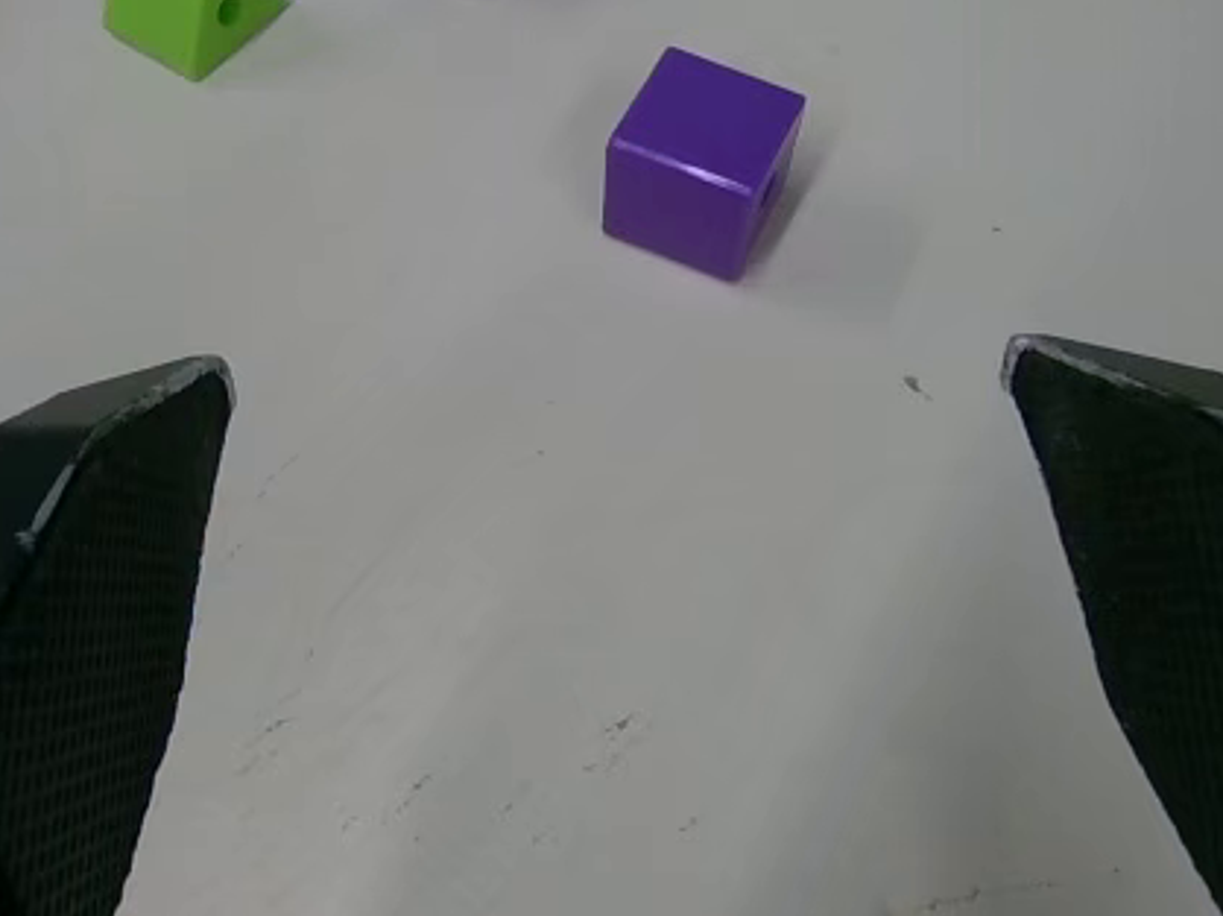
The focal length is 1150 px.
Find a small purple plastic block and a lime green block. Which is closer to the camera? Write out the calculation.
Small purple plastic block: pixel (697, 162), depth ≈ 20.4 cm
Lime green block: pixel (191, 1), depth ≈ 24.9 cm
Compare the depths: 20.4 < 24.9
Closer to the camera: small purple plastic block
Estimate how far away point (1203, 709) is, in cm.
7.5
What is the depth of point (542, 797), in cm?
16.7
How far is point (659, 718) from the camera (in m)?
0.172
